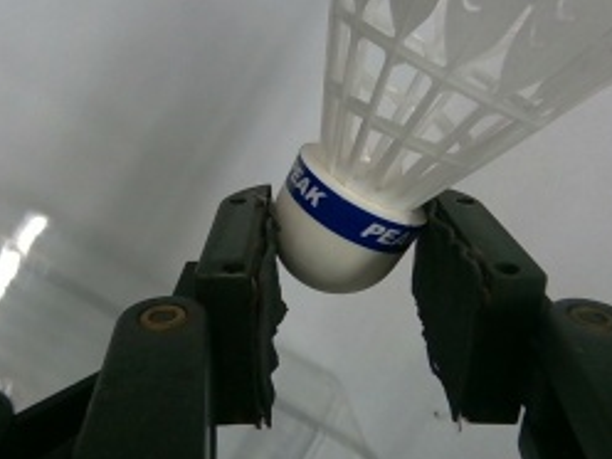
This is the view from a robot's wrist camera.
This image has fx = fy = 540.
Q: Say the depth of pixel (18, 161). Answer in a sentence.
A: The range from the camera to pixel (18, 161) is 0.224 metres.
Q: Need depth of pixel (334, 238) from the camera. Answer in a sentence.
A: The estimated depth of pixel (334, 238) from the camera is 0.092 metres.
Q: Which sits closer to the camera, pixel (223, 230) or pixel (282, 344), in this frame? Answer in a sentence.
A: For pixel (223, 230) versus pixel (282, 344), closer to the camera is pixel (223, 230).
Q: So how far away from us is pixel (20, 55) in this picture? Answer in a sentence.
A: The photo places pixel (20, 55) at a depth of 0.222 metres.
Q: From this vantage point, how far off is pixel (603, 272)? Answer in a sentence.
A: Pixel (603, 272) has a depth from the camera of 0.245 metres.
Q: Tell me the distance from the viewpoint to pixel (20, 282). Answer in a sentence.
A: Looking through the camera, pixel (20, 282) is about 0.227 metres away.
